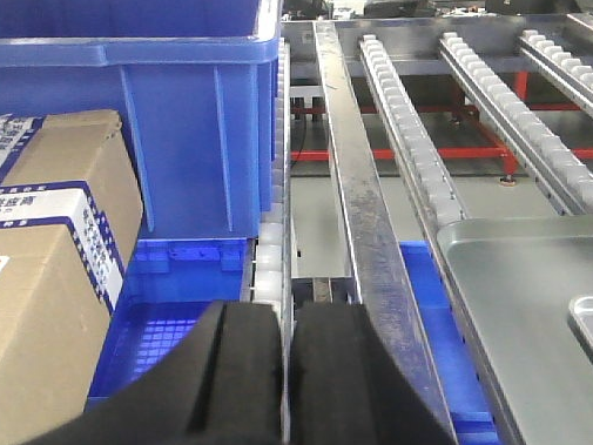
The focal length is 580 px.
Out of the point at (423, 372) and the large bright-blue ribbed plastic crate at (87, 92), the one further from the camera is the large bright-blue ribbed plastic crate at (87, 92).
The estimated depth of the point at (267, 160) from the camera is 19.1 in.
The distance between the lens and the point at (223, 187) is 18.5 in.
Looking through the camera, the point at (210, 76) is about 16.5 in away.
